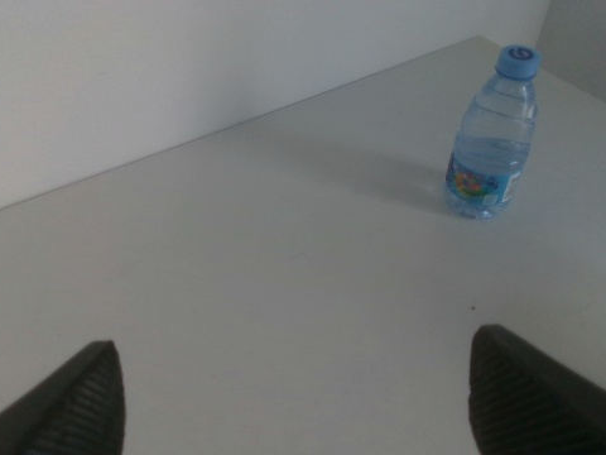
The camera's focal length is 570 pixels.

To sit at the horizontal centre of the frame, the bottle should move left.
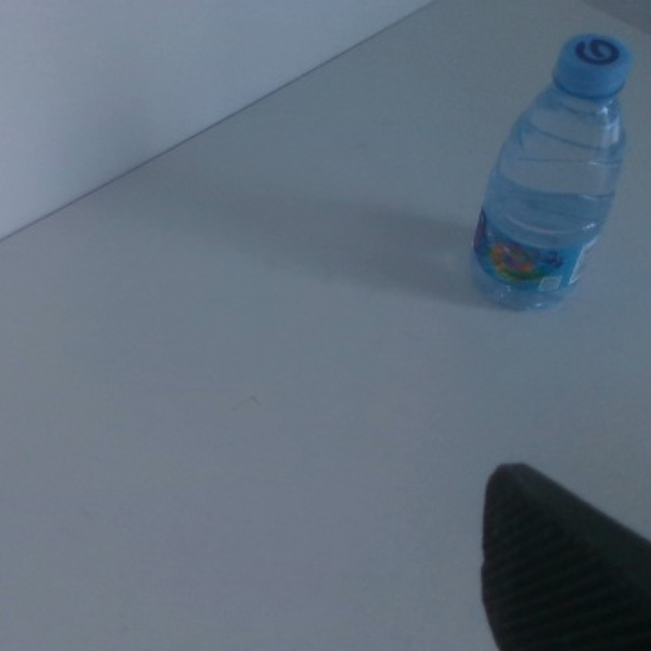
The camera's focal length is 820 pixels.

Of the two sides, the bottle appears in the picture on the right.
